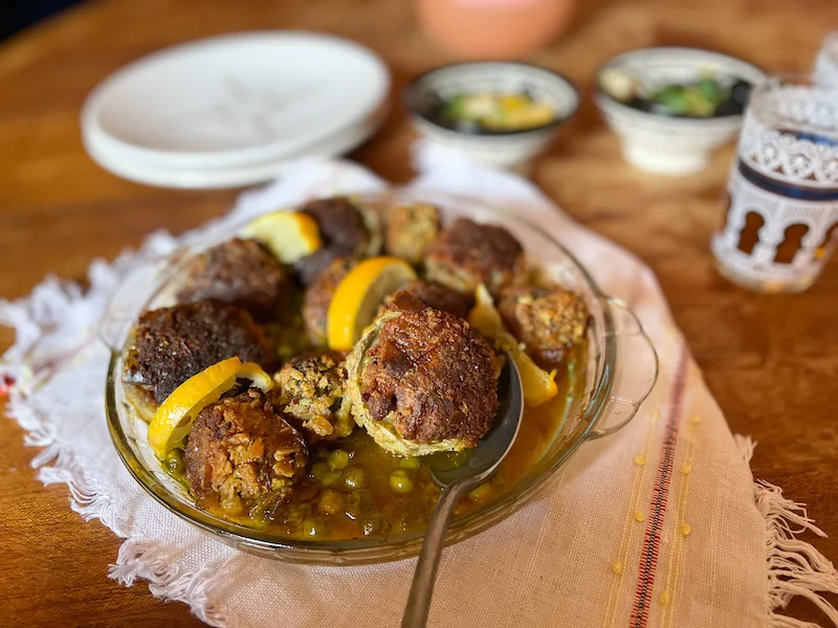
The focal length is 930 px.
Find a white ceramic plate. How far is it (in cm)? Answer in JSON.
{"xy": [233, 101], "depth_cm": 73.1}
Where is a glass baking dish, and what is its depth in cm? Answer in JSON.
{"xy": [582, 417], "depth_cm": 43.3}
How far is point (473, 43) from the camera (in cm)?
75.6
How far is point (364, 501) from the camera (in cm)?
41.7
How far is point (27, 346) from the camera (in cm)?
53.4
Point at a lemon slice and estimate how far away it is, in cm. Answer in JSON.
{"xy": [198, 400], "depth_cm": 42.5}
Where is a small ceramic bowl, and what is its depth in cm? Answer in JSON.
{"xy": [490, 83], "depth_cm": 68.0}
